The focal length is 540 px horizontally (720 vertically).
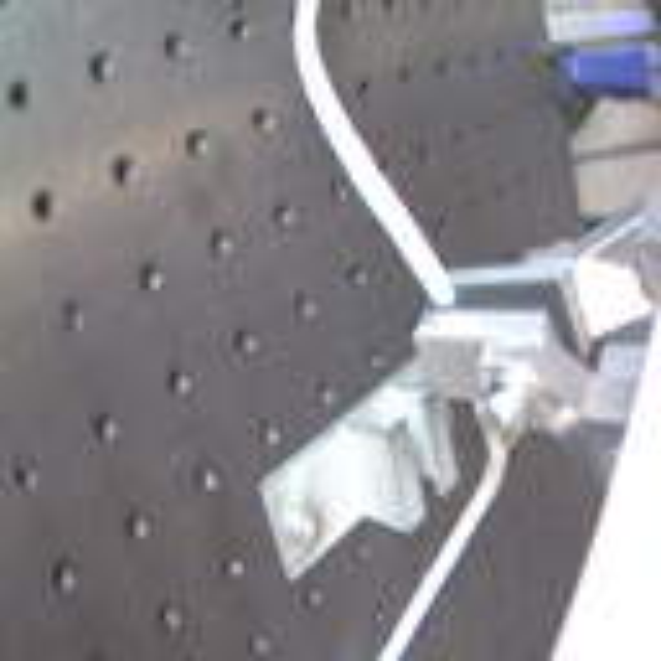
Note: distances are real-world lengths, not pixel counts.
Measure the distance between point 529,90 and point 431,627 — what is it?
0.709ft

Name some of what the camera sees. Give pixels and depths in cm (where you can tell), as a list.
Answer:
- cable (364, 157)
- metal fixture (364, 477): 19.2 cm

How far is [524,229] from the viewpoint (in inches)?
10.60

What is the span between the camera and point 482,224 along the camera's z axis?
24.8 centimetres

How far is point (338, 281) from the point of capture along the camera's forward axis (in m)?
0.196

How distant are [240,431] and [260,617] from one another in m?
0.050

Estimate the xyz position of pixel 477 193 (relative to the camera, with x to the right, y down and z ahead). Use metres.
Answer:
(0.071, -0.048, 0.245)

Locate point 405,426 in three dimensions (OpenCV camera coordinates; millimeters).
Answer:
(27, 24, 180)

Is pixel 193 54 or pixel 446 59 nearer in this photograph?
pixel 193 54

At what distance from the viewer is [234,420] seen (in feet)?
0.561

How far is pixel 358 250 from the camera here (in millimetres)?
201

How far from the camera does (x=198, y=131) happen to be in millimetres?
163

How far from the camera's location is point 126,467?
149 millimetres

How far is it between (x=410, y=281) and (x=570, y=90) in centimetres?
16.6

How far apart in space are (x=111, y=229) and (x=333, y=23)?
104 mm

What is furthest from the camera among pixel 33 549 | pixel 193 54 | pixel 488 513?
pixel 488 513

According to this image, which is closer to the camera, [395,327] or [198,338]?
[198,338]

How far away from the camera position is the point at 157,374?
15.5 cm
